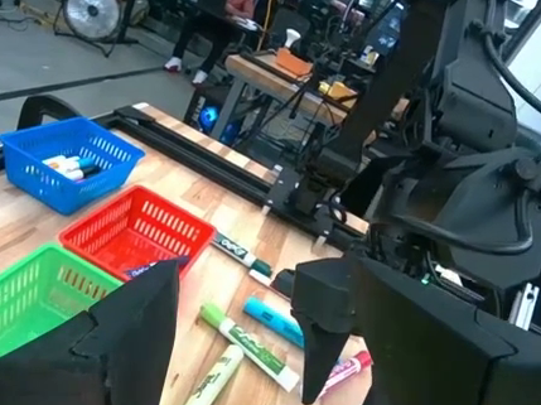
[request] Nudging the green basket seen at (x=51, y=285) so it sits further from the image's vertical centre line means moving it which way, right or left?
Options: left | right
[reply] left
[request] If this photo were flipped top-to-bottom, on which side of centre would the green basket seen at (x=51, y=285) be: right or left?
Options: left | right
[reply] left
